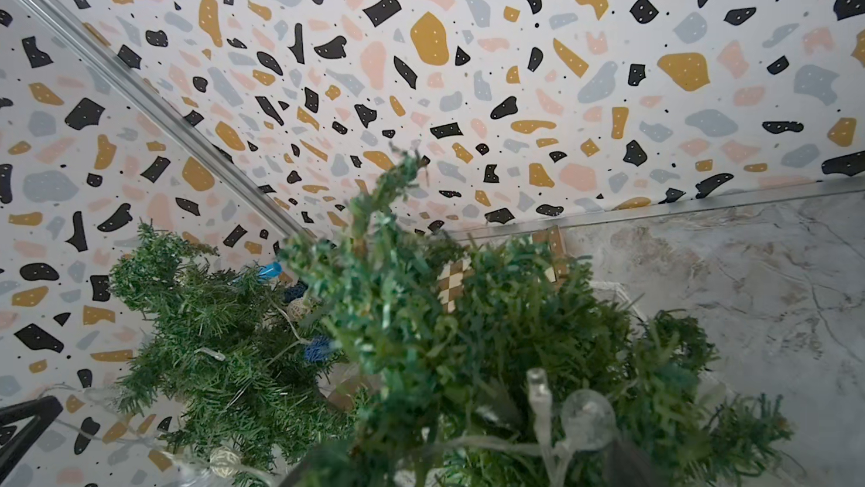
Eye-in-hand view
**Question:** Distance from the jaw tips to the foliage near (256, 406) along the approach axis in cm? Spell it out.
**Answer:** twenty-four centimetres

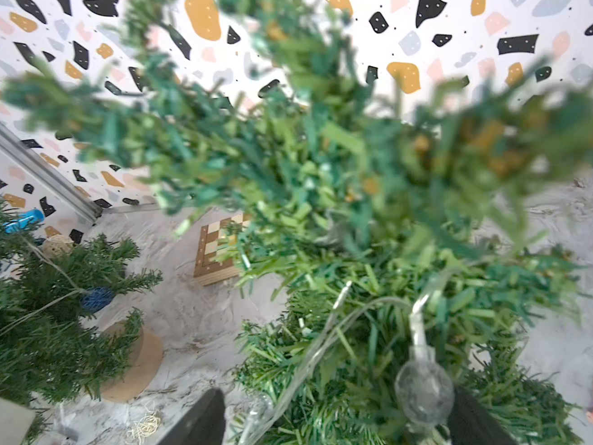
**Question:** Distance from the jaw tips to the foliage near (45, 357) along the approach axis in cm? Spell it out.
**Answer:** eighteen centimetres

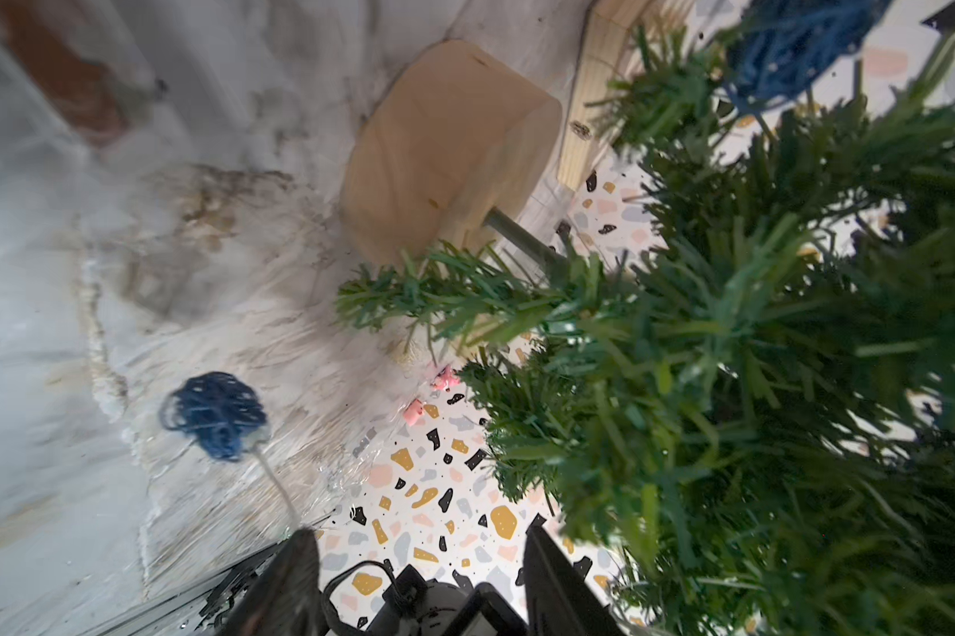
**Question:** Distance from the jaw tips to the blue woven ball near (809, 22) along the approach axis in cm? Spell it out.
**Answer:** four centimetres

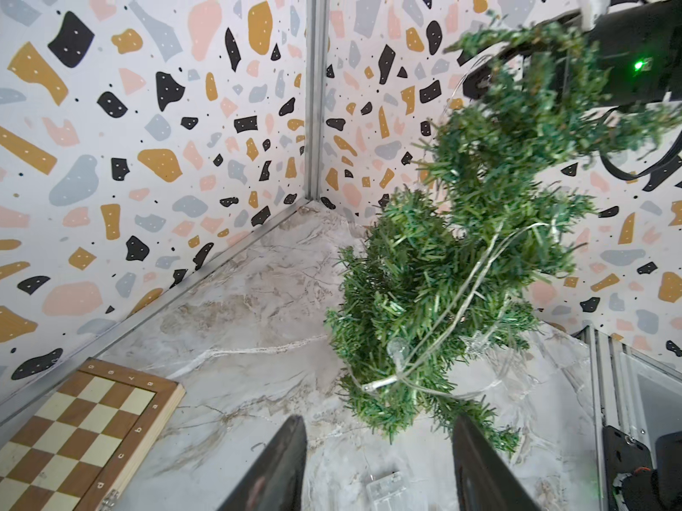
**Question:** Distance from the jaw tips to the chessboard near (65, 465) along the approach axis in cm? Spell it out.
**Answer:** eleven centimetres

